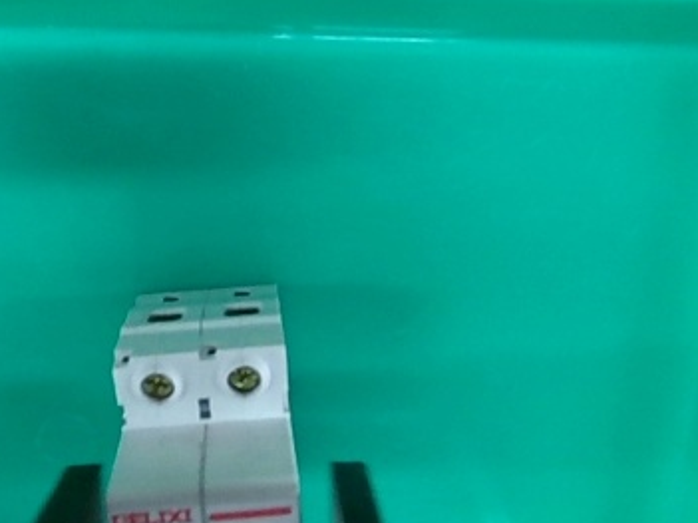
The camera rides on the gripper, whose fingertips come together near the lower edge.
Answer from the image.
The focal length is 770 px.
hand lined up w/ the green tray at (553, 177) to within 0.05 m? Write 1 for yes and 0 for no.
0
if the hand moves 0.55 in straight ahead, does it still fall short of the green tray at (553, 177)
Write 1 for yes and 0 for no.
1
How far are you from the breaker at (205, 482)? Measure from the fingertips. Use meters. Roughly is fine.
0.02
